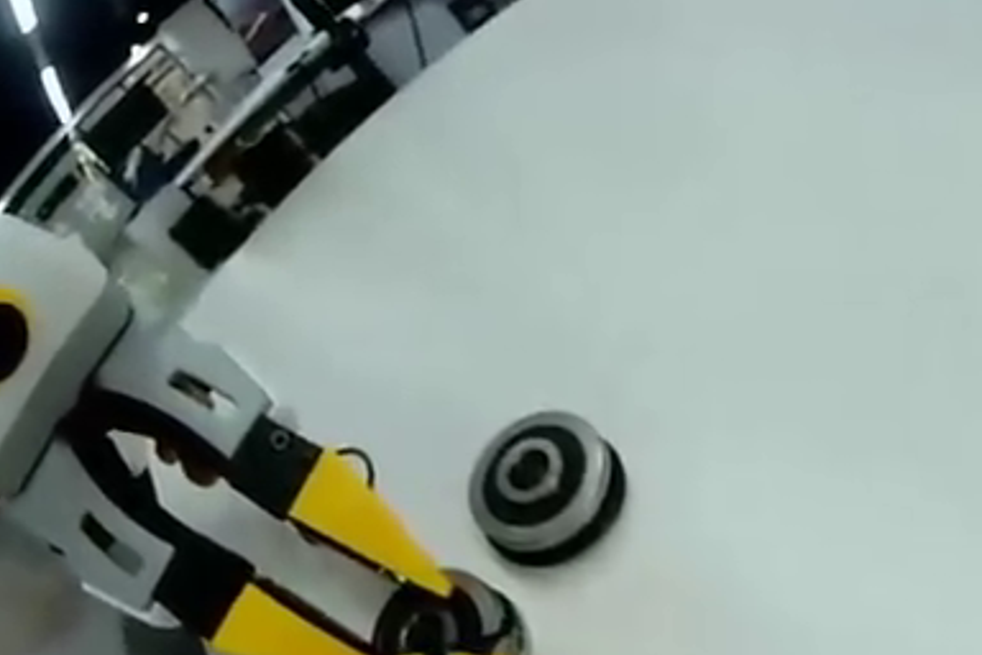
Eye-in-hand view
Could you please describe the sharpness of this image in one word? Blurry
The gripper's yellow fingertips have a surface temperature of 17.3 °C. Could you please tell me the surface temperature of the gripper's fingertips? 17.3 °C
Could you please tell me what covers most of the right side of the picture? A plain white surface
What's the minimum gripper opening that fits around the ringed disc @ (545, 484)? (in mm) Something like 41 mm.
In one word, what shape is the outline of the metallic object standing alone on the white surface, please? Round
